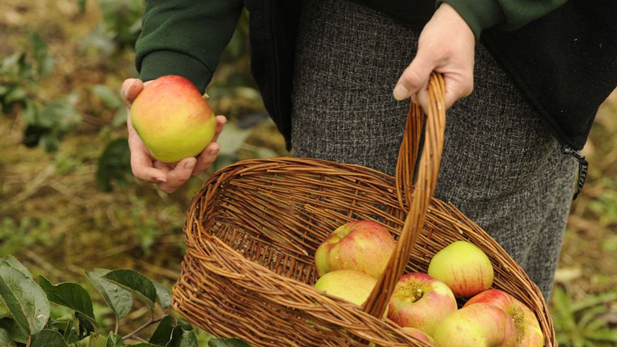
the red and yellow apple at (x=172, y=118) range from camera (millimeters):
1158
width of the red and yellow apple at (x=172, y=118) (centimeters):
9
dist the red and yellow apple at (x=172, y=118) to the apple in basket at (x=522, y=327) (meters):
0.43
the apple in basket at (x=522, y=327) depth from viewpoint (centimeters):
115
